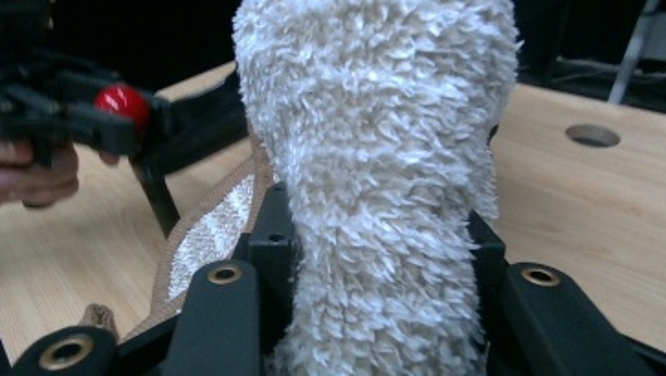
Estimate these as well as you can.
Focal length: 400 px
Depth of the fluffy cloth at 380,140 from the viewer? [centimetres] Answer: 7.3
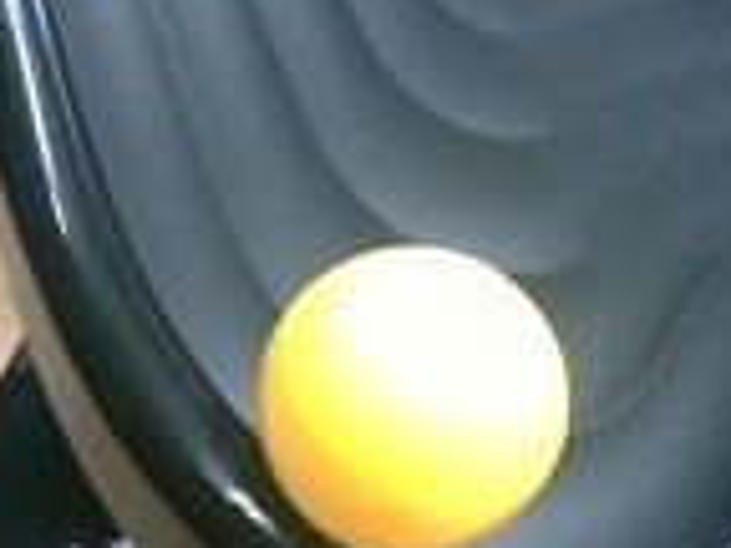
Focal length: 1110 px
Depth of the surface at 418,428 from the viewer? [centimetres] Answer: 10.4
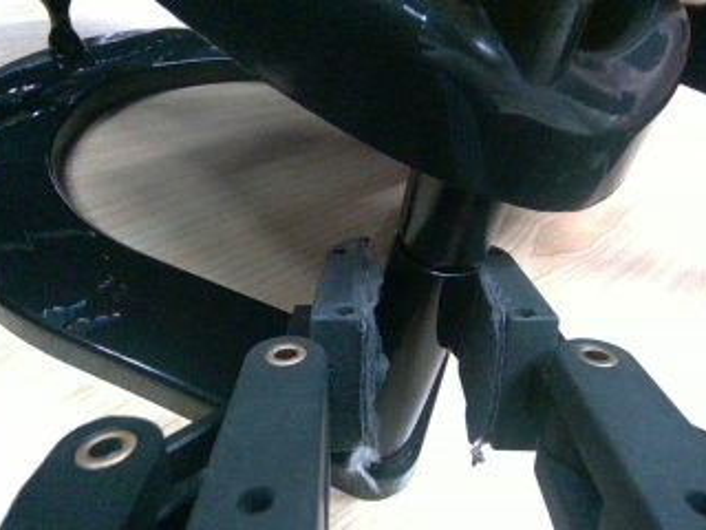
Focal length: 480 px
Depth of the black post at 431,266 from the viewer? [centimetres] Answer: 9.0
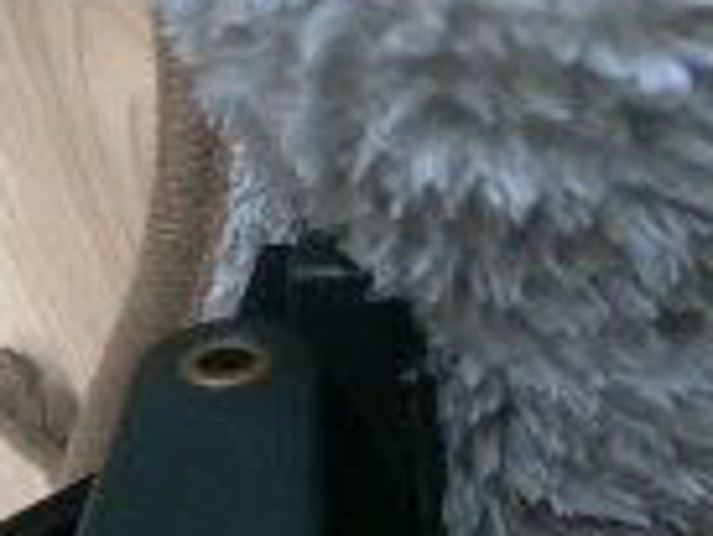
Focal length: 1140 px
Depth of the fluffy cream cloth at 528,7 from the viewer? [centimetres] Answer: 6.5
